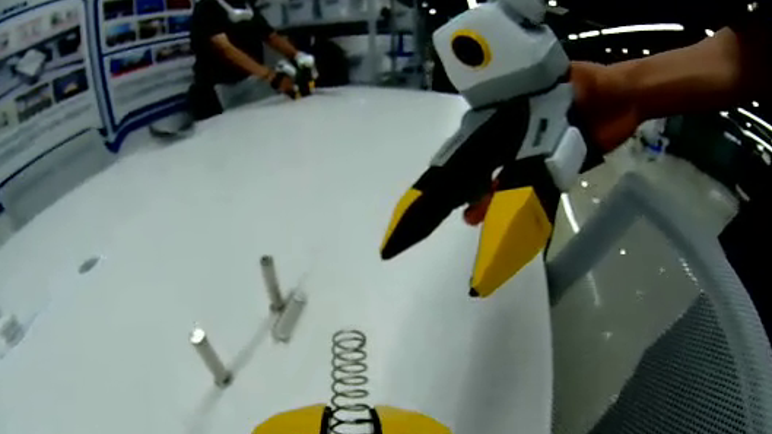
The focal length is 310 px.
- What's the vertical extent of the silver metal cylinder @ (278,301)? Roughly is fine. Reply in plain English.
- It stands 2 inches high.
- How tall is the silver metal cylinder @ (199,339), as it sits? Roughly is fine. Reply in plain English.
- I'd say 2 inches.
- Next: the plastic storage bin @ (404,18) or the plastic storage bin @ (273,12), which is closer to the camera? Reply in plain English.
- It looks like the plastic storage bin @ (273,12) is nearer.
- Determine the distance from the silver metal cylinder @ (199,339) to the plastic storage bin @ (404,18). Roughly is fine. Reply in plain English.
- roughly 137 inches
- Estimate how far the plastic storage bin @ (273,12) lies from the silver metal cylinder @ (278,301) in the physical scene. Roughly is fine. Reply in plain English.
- Roughly 108 inches.
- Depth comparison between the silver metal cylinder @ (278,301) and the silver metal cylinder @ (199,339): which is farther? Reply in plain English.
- Probably the silver metal cylinder @ (278,301).
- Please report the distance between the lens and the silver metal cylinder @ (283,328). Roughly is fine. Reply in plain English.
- It's 10 inches away.
